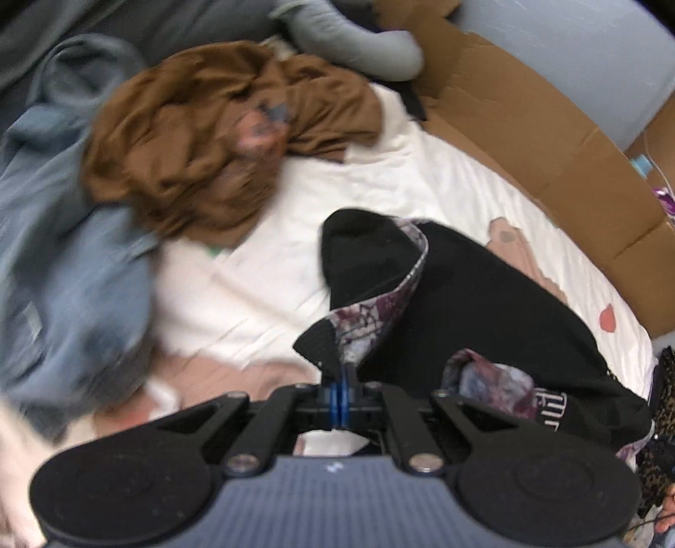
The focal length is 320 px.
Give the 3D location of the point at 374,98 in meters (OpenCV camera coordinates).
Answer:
(0.052, -0.280, 0.373)

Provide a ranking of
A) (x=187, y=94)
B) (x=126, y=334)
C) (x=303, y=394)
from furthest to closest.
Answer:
(x=187, y=94) > (x=126, y=334) > (x=303, y=394)

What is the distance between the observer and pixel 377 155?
0.403 metres

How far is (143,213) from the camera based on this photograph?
0.824 feet

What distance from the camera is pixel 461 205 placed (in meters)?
0.405

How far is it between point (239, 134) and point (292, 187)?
0.094 metres

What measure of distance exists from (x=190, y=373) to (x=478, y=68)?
2.186ft

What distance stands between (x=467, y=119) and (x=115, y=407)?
727 mm

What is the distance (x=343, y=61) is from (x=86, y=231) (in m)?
0.422

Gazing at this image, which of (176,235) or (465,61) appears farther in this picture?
(465,61)

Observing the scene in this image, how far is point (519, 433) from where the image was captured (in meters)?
0.061

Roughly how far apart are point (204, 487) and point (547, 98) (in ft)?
2.137

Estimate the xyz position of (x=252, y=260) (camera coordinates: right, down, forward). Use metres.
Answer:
(-0.086, -0.036, 0.305)

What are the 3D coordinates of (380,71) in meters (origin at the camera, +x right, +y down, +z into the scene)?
(0.070, -0.371, 0.409)

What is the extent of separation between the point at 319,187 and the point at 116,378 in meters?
0.298

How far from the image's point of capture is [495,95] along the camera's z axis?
1.460 feet

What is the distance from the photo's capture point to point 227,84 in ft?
0.972

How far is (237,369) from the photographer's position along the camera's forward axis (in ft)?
0.868

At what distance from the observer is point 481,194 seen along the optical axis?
16.78 inches

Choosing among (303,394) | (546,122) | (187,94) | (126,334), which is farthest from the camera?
(546,122)

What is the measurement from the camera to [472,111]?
1.649 ft

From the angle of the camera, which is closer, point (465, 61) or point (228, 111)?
point (228, 111)
